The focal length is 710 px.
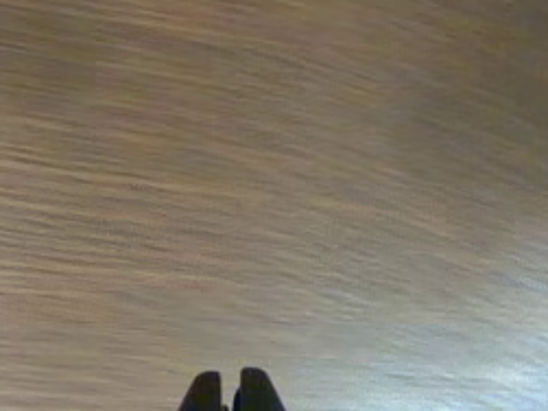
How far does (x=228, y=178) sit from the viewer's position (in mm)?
140

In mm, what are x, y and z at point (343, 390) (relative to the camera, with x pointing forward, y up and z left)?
(157, -40, -15)

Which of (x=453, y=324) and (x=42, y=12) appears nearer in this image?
(x=42, y=12)

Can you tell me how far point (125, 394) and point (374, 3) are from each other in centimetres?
9.4

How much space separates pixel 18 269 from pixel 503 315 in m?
0.10

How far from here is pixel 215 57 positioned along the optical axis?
0.13m

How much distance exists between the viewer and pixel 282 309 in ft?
0.49

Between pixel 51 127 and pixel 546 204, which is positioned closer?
pixel 51 127

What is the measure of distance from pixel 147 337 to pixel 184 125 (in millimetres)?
44

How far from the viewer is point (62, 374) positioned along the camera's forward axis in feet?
0.47

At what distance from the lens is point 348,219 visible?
5.79 inches

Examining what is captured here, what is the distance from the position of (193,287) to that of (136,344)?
0.055 ft

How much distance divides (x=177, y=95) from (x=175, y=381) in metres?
0.06

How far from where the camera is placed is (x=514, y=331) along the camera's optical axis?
161 millimetres

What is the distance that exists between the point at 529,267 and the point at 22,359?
0.11m

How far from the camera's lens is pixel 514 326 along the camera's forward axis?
16.0 cm

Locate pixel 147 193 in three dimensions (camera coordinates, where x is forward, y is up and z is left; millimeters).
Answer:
(138, 2, 25)

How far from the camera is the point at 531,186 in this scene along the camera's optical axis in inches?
6.01

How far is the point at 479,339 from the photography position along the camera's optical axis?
16.0 cm

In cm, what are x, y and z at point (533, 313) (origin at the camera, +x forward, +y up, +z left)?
(16.0, -2.3, -5.7)

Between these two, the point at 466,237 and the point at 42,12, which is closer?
the point at 42,12
